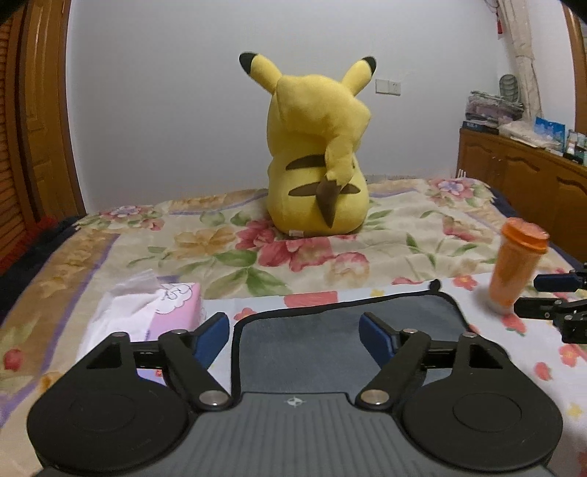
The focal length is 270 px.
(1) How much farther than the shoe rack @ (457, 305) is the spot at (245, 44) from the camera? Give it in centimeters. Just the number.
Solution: can't see any shoe rack
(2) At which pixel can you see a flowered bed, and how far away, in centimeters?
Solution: (220, 253), 52.4 cm
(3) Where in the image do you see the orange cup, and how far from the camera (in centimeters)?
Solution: (518, 268), 28.5 cm
